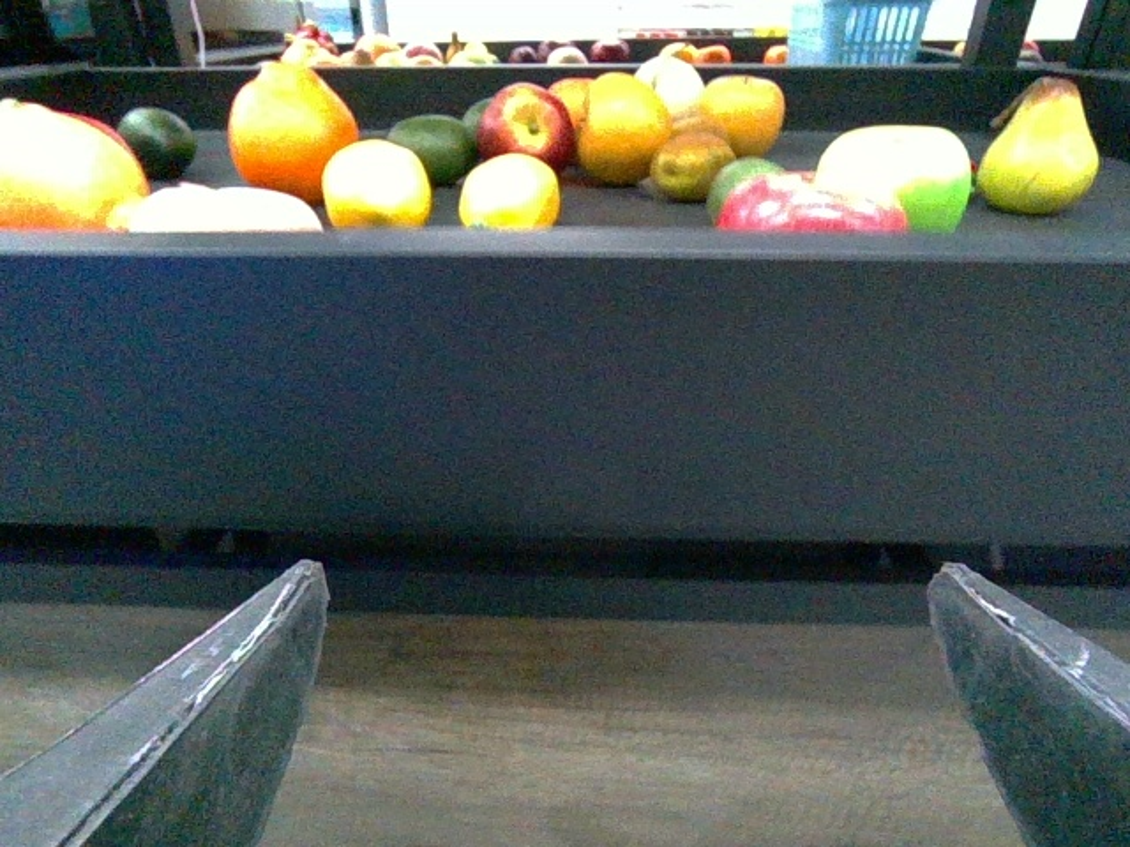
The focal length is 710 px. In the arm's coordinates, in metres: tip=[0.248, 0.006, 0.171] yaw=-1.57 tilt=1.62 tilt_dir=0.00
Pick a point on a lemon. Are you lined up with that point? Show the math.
Lemon: at (375, 180)
Spot straight below the gripper: (619, 683)
Offset right in the image: about -0.134 m
Offset up in the image: about 0.407 m
Image right, in the arm's axes = (cos(yaw), sin(yaw)) = (cos(-1.57), sin(-1.57)) = (0.001, -1.000)
Image up, in the arm's axes = (-sin(yaw), cos(yaw)) = (1.000, 0.001)
Move = offset right * image right + offset up * image up = -0.134 * (0.001, -1.000) + 0.407 * (1.000, 0.001) = (0.407, 0.134) m
New position = tip + move = (0.248, 0.006) + (0.407, 0.134) = (0.655, 0.140) m
Distance to move = sqrt(0.407^2 + 0.134^2) = 0.428 m
Lined up (within 0.02 m)? 0.428 >= 0.02, so no
